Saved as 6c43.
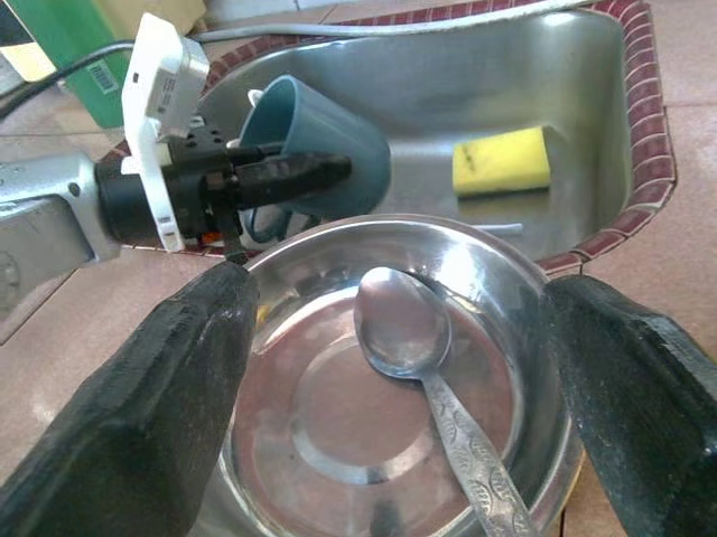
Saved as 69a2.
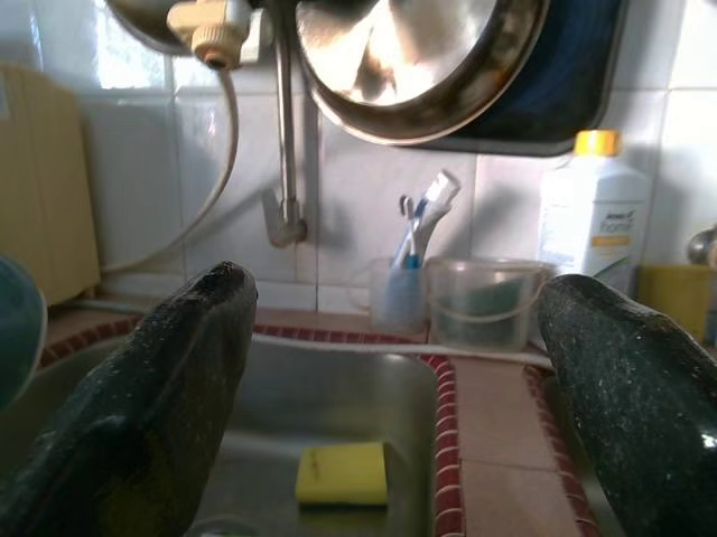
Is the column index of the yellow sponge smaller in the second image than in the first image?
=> yes
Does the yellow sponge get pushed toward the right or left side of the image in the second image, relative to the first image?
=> left
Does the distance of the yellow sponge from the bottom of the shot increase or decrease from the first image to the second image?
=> decrease
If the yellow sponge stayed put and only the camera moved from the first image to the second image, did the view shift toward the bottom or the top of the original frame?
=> the top
